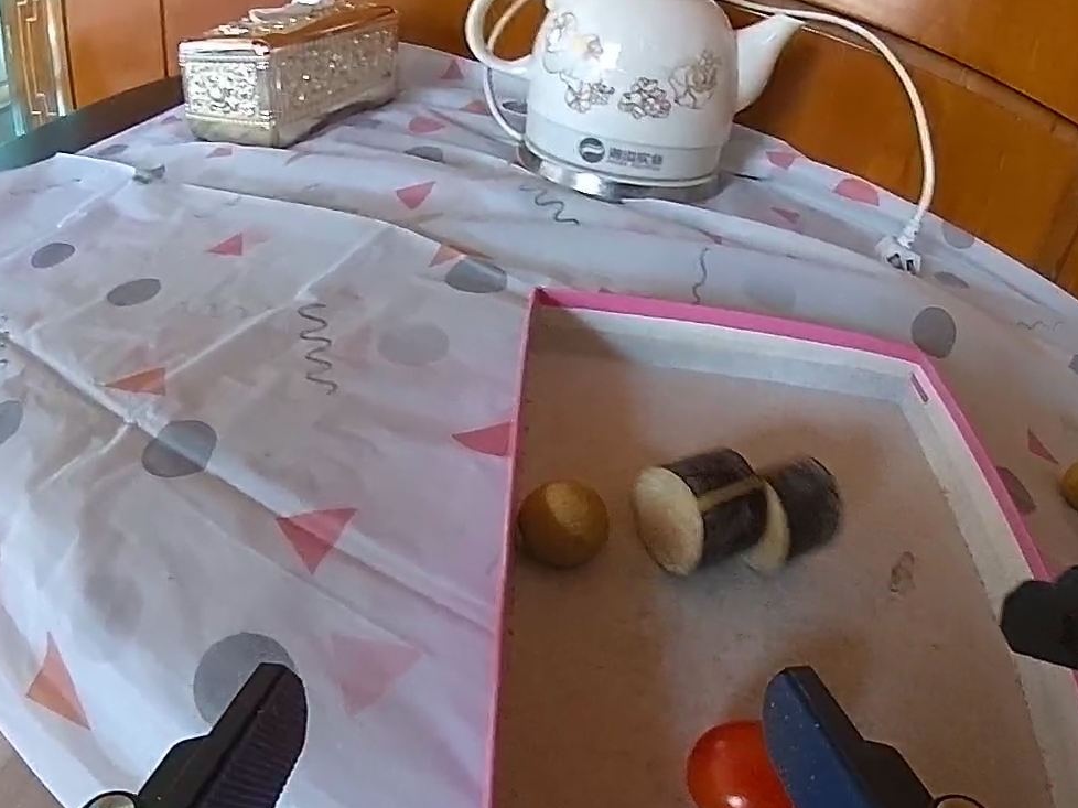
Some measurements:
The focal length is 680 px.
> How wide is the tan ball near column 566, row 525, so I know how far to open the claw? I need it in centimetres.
about 2.6 centimetres
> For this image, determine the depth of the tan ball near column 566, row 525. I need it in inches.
about 7.5 inches
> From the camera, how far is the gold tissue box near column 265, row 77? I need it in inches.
about 16.2 inches
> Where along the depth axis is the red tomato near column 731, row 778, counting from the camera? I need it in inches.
about 5.6 inches
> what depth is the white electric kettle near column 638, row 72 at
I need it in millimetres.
about 363 millimetres
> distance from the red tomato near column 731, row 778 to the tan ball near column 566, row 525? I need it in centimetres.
about 8.3 centimetres
